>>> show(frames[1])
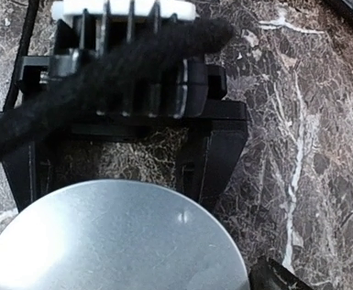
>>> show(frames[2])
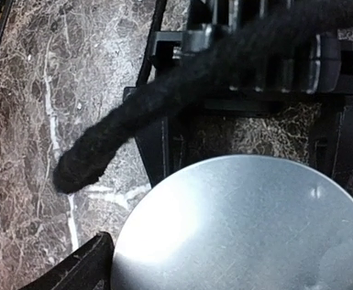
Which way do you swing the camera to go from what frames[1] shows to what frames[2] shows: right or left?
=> Left.
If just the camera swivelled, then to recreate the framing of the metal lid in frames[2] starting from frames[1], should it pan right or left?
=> Left.
